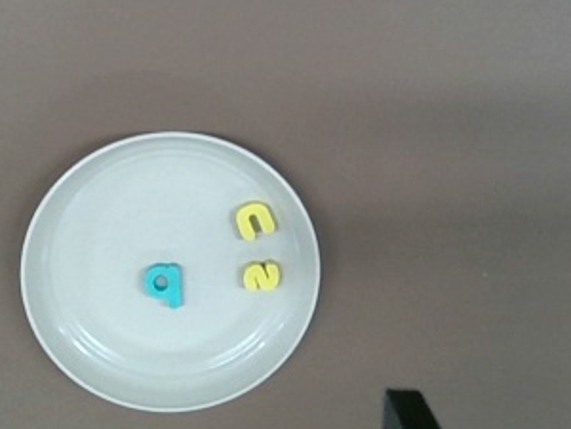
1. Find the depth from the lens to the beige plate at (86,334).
0.514 m.
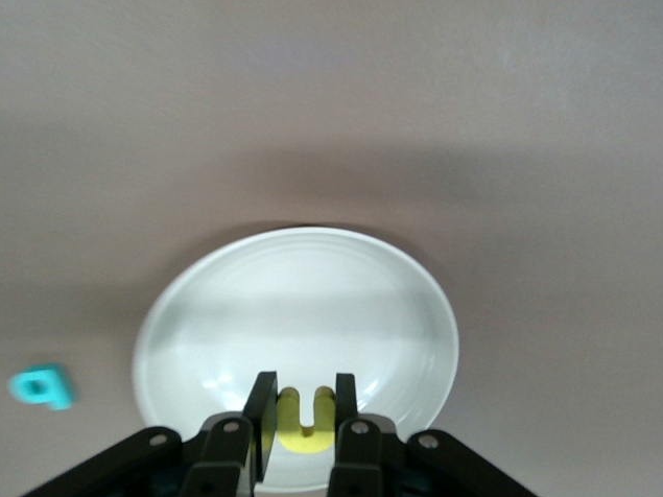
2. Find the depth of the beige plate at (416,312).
0.264 m.
